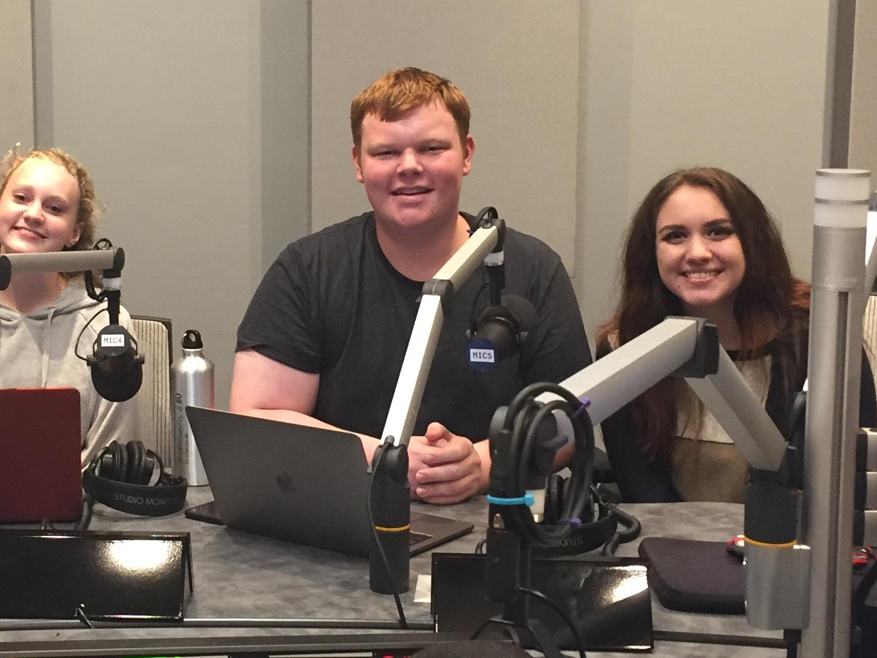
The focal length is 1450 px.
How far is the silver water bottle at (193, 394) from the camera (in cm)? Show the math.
Opposite edges: (194, 330), (194, 485)
Physical span across the view ~ 24.3 cm
Span in the image = 485 - 330 = 155 px
Depth = focal length * physical span / span in the image = 1450 * 24.3 / 155 = 227.3 cm
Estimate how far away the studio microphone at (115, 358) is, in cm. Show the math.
Opposite edges: (119, 323), (119, 402)
Physical span across the view ~ 10.6 cm
Span in the image = 402 - 323 = 79 px
Depth = focal length * physical span / span in the image = 1450 * 10.6 / 79 = 194.6 cm
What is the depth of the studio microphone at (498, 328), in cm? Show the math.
Opposite edges: (515, 294), (474, 363)
Physical span across the view ~ 8.8 cm
Span in the image = sqrt((515 - 474)**2 + (363 - 294)**2) = 80 px
Depth = focal length * physical span / span in the image = 1450 * 8.8 / 80 = 159.5 cm
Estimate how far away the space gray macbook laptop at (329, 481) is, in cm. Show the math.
Opposite edges: (205, 463), (472, 524)
Physical span across the view ~ 35.8 cm
Span in the image = sqrt((472 - 205)**2 + (524 - 463)**2) = 274 px
Depth = focal length * physical span / span in the image = 1450 * 35.8 / 274 = 189.5 cm
